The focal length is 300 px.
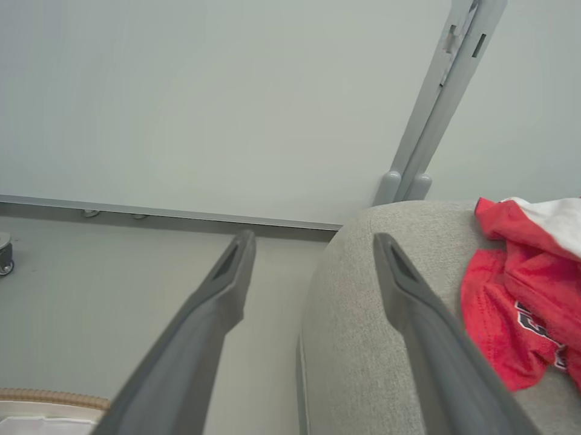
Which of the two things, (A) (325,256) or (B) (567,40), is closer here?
(A) (325,256)

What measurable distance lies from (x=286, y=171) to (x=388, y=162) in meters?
0.206

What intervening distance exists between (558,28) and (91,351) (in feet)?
3.019

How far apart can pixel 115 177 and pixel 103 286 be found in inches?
8.52

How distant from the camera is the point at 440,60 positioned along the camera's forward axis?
472 mm

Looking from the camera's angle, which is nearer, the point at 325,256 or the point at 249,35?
the point at 325,256

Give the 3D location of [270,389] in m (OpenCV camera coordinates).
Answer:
(-0.033, 0.280, 0.480)

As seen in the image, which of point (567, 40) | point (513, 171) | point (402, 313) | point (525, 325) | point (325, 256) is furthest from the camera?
point (513, 171)

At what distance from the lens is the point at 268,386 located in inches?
19.04

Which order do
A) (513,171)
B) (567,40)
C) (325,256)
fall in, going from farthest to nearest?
1. (513,171)
2. (567,40)
3. (325,256)

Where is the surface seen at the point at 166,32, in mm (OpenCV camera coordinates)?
(-184, -275, 440)

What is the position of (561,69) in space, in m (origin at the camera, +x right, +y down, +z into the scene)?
(0.468, -0.256, 0.473)

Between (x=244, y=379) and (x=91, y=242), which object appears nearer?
(x=244, y=379)

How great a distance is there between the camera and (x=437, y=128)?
547mm

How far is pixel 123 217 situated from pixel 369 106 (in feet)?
2.043

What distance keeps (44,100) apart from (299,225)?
52.4 cm

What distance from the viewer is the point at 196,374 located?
6.6 cm

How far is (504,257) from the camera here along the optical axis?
9.28 inches

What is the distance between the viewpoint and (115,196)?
24.87 inches

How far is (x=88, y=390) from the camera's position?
447 mm

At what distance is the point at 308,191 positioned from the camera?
2.076 ft

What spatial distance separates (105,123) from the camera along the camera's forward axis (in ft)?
1.735

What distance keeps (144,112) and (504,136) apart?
0.674 metres
